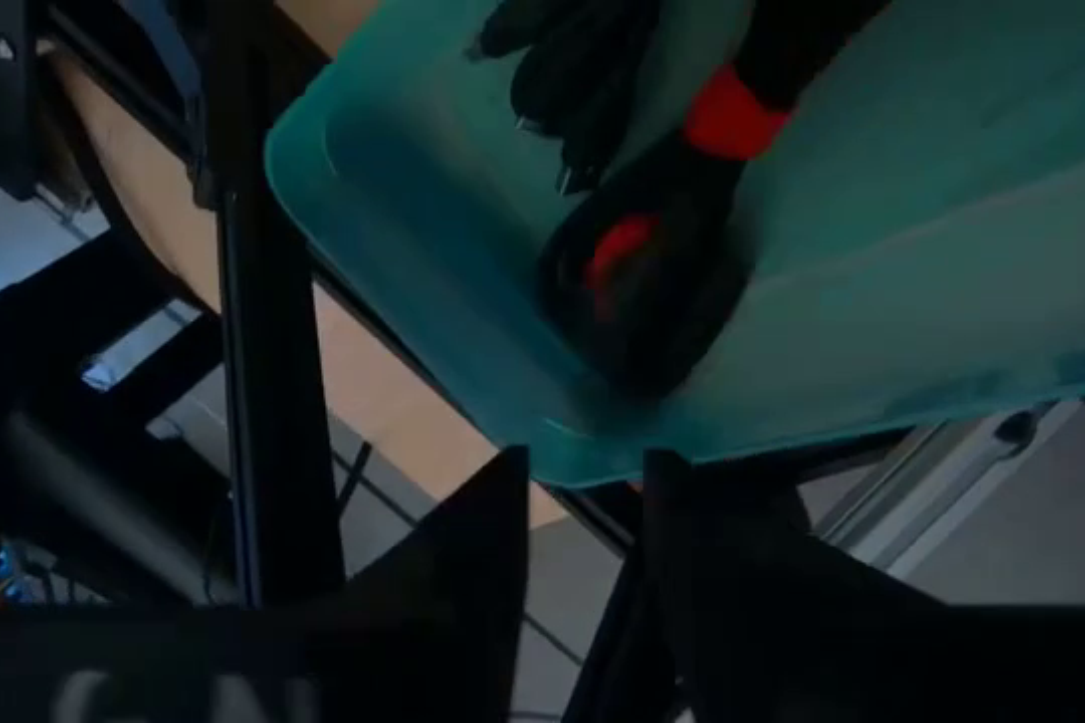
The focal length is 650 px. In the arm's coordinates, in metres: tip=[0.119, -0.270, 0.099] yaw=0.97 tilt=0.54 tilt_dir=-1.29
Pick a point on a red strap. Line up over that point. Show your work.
Red strap: pixel (734, 127)
Spot straight below the gripper: (712, 177)
Offset right in the image ≈ 0.003 m
Offset up in the image ≈ 0.015 m
Image right, in the arm's axes = (cos(yaw), sin(yaw)) = (cos(0.97), sin(0.97)) = (0.565, 0.825)
Image up, in the arm's axes = (-sin(yaw), cos(yaw)) = (-0.825, 0.565)
Move = offset right × image right + offset up × image up = 0.003 × (0.565, 0.825) + 0.015 × (-0.825, 0.565) = (-0.011, 0.011) m
Target = tip + move = (0.119, -0.270) + (-0.011, 0.011) = (0.108, -0.259) m
Length of the move = √((-0.011)² + 0.011²) = 0.016 m
Lined up to begin with (within 0.02 m)? 0.016 < 0.02, so yes
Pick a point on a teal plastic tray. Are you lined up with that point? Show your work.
Teal plastic tray: pixel (957, 209)
Spot straight below the gripper: (712, 177)
Offset right in the image ≈ 0.064 m
Offset up in the image ≈ 0.002 m
Image right, in the arm's axes = (cos(yaw), sin(yaw)) = (cos(0.97), sin(0.97)) = (0.565, 0.825)
Image up, in the arm's axes = (-sin(yaw), cos(yaw)) = (-0.825, 0.565)
Move = offset right × image right + offset up × image up = 0.064 × (0.565, 0.825) + 0.002 × (-0.825, 0.565) = (0.035, 0.054) m
Target = tip + move = (0.119, -0.270) + (0.035, 0.054) = (0.154, -0.216) m
Length of the move = √(0.035² + 0.054²) = 0.064 m
Lined up (within 0.02 m)? 0.064 ≥ 0.02, so no
